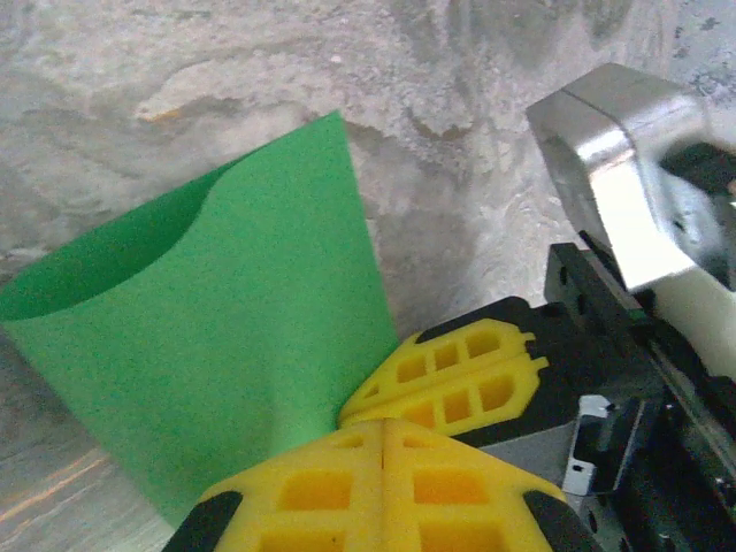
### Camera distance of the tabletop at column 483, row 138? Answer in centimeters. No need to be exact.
About 18 centimeters.

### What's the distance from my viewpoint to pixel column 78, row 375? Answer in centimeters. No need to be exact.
8 centimeters from the camera.

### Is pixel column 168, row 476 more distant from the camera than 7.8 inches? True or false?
False

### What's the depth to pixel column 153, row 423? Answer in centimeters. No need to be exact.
It's about 9 centimeters away.

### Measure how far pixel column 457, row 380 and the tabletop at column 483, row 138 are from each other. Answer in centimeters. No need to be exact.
The distance is about 10 centimeters.

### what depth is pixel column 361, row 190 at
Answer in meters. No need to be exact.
0.13 meters from the camera.

